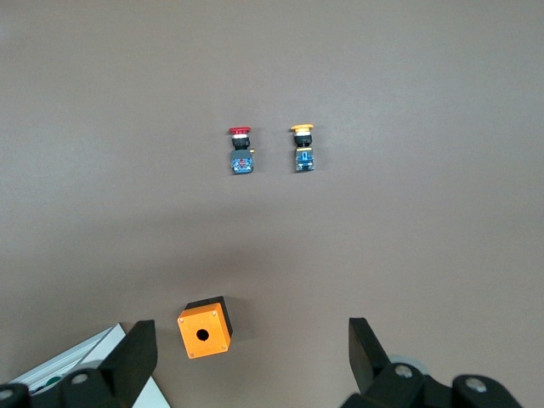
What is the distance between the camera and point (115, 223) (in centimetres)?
61.0

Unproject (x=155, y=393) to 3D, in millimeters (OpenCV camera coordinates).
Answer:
(-231, 368, 638)

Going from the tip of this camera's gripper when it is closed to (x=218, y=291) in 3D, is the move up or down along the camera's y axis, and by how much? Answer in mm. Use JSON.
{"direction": "down", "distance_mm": 103}

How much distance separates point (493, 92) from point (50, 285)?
88.3cm

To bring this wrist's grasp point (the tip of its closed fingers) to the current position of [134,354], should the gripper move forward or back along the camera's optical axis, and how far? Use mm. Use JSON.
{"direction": "back", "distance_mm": 37}

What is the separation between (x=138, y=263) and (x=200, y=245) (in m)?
0.124

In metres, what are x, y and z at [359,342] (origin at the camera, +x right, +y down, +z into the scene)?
(0.033, 0.053, 0.128)

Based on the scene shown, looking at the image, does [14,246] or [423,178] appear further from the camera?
[14,246]

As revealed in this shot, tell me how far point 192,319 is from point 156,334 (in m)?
0.126

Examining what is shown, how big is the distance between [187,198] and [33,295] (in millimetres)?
364

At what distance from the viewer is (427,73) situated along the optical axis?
55.7 cm

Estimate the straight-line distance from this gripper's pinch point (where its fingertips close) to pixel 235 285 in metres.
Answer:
0.469

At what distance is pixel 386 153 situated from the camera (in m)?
0.578

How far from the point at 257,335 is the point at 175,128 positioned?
0.416m

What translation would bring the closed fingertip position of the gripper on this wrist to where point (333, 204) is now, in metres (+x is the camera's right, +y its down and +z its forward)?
(0.118, -0.061, 0.429)

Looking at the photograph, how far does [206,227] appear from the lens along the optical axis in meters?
0.606

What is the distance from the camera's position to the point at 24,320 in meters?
0.641

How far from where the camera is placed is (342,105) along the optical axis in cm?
56.9

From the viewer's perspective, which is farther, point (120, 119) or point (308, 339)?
point (308, 339)

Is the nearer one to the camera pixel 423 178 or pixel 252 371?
pixel 423 178

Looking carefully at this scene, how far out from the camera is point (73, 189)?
0.604 meters

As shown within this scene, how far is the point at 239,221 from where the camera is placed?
603 mm

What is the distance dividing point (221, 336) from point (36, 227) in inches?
15.92

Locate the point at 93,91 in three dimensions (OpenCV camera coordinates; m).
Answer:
(-0.321, -0.203, 0.579)

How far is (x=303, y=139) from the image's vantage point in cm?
55.1
